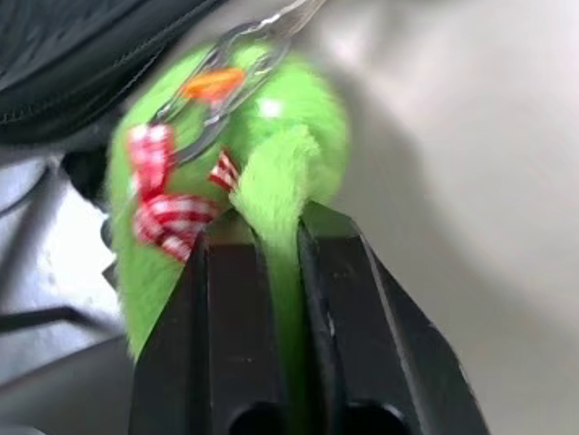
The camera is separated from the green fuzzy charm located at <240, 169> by 97 millimetres.
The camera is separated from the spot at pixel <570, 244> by 123 millimetres.
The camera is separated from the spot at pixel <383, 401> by 64 millimetres.
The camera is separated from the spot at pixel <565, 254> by 123 millimetres.
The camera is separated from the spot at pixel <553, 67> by 126 millimetres.
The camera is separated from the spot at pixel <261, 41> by 116 millimetres.
